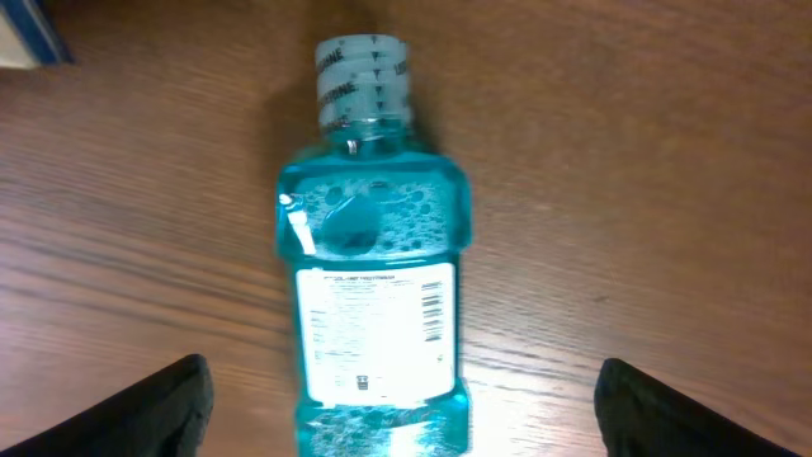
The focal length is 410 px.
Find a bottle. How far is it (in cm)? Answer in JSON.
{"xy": [373, 208], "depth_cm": 13.8}
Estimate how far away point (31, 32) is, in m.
0.131
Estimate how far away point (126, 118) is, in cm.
16.2
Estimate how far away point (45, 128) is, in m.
0.160
